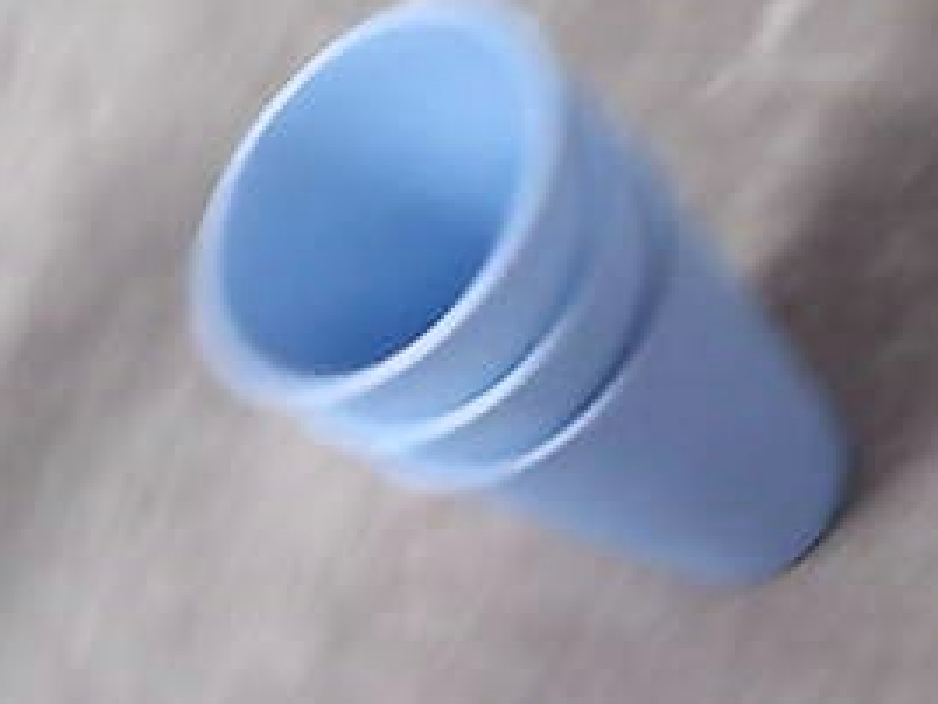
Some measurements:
grip width for the top cup located at (393, 229)	82 mm
depth at the top cup located at (393, 229)	335 mm
